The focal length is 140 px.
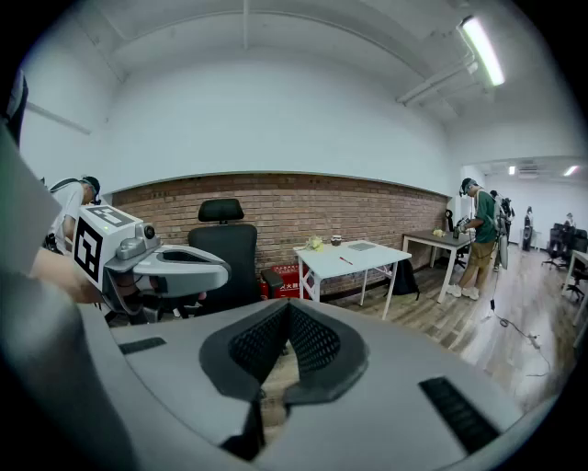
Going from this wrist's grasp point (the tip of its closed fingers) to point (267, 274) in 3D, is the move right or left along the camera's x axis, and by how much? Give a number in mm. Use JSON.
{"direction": "left", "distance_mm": 135}

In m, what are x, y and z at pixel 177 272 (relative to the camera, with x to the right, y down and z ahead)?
(-0.117, 0.042, 0.116)

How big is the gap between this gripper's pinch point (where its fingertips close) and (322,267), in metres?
0.738

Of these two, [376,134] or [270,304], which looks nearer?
[270,304]

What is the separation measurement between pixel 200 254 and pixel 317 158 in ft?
4.264

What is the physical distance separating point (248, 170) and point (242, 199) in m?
0.277

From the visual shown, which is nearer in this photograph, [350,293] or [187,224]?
[187,224]

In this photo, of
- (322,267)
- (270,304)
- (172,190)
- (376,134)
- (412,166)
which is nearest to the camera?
(270,304)

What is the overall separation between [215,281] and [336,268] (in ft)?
2.460

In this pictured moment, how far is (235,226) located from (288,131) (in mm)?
962

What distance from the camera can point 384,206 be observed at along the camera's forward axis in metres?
1.594

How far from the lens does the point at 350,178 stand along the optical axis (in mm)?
1338

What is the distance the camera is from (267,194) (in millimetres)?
1280

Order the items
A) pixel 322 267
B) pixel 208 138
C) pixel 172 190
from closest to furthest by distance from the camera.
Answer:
1. pixel 322 267
2. pixel 208 138
3. pixel 172 190

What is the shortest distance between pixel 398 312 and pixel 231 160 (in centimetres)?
225.9

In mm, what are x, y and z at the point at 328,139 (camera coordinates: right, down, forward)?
(357, -903, 1188)

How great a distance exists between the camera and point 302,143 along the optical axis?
114.2cm

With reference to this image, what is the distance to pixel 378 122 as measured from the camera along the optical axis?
4.232 ft

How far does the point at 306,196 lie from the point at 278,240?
518 mm

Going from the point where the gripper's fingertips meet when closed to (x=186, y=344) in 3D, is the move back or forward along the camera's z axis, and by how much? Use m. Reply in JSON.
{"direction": "back", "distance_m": 0.067}

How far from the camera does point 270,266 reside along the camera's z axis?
4.502 feet

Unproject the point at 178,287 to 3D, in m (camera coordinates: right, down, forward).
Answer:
(-0.119, 0.058, 0.117)

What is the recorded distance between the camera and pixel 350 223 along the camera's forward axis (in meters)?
1.507

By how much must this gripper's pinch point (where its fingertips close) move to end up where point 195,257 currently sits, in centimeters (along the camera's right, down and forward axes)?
(-11.4, -2.1, 4.7)

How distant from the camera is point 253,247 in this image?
3.423ft

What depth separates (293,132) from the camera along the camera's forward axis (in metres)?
1.109

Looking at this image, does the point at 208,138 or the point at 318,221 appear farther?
the point at 318,221
